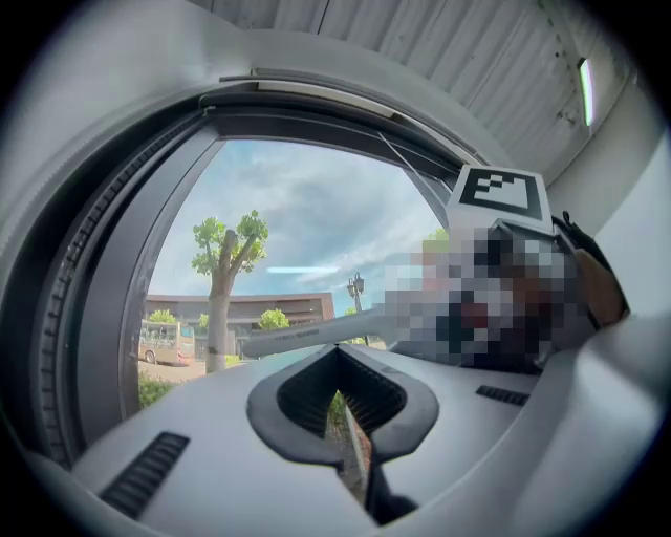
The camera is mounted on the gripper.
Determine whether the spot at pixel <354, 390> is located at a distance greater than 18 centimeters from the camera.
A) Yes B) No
B) No
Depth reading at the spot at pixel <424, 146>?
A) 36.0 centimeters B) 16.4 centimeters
A) 36.0 centimeters
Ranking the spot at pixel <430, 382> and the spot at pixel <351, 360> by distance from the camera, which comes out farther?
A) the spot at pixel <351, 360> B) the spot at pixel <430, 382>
A) the spot at pixel <351, 360>
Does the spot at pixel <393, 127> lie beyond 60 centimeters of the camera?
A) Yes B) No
B) No
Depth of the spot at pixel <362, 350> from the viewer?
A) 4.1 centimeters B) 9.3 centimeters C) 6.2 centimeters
B) 9.3 centimeters
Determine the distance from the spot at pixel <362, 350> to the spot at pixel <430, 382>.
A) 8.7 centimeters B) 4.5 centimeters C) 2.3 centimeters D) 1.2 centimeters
B) 4.5 centimeters
